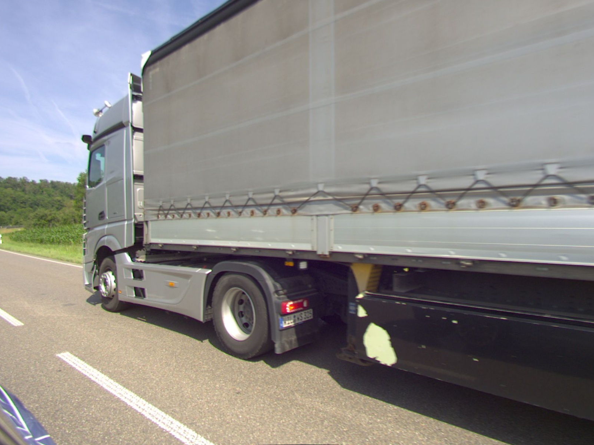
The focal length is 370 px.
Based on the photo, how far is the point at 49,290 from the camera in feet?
30.1

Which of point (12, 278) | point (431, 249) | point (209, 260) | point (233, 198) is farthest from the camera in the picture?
point (12, 278)

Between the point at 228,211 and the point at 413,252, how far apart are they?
11.7 feet

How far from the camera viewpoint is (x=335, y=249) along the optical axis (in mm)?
3307

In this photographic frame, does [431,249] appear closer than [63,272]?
Yes

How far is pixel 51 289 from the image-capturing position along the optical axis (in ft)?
30.7

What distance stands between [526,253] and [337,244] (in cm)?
138

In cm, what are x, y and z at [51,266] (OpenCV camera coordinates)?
(-1018, 175, 1559)

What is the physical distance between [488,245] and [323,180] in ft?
4.70

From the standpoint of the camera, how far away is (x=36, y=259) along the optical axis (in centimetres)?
1869

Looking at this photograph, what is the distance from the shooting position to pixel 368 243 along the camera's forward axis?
2.91m

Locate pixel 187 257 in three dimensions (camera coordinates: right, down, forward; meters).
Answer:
(-1.55, 0.48, 5.31)

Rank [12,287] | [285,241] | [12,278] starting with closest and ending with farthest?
[285,241]
[12,287]
[12,278]

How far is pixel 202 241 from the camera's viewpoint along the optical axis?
14.8 ft

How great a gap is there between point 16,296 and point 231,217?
6.06 meters

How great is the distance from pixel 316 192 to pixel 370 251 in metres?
0.71

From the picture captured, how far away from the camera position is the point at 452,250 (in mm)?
2585

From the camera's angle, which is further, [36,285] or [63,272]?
[63,272]

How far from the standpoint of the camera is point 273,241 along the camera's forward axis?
3.62 metres

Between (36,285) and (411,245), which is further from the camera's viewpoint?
(36,285)

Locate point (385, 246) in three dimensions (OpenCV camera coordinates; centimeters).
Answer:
(68, 18, 280)

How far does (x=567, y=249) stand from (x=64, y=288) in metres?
10.5

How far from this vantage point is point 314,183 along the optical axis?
132 inches
